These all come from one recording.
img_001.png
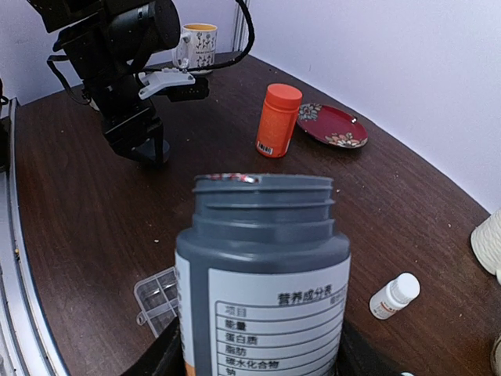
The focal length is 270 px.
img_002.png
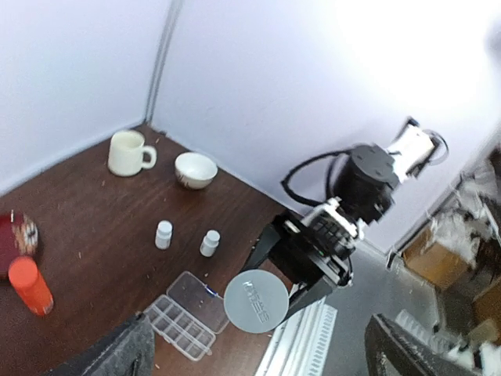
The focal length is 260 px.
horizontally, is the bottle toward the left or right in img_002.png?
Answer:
left
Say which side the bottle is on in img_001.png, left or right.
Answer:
right
